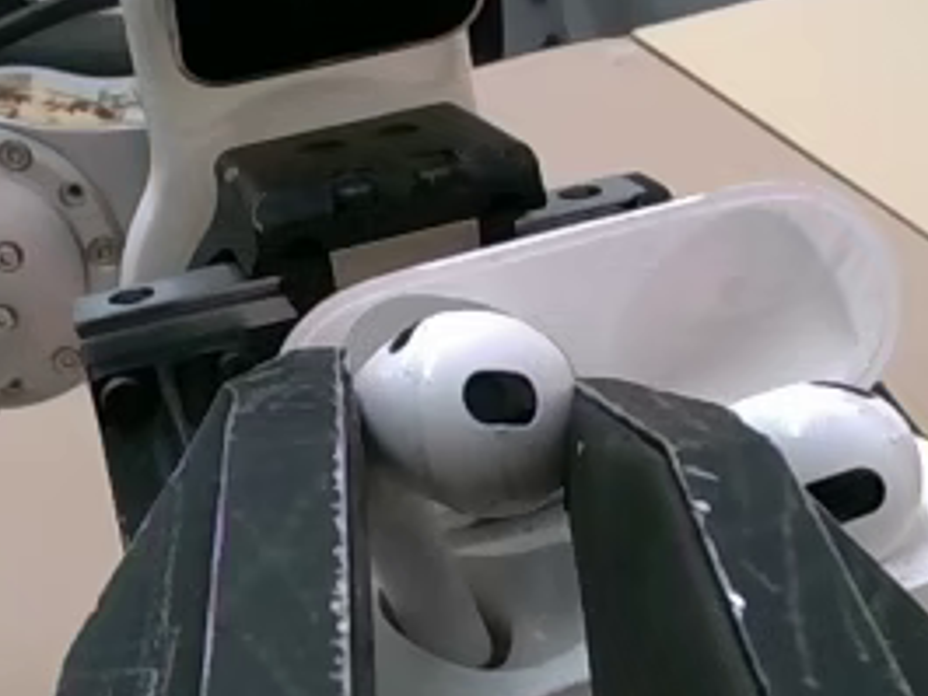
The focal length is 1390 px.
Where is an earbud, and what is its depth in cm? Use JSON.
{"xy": [849, 445], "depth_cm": 11.5}
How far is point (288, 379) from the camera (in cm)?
9.2
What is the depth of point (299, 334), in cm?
12.3
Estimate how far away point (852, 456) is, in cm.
11.5
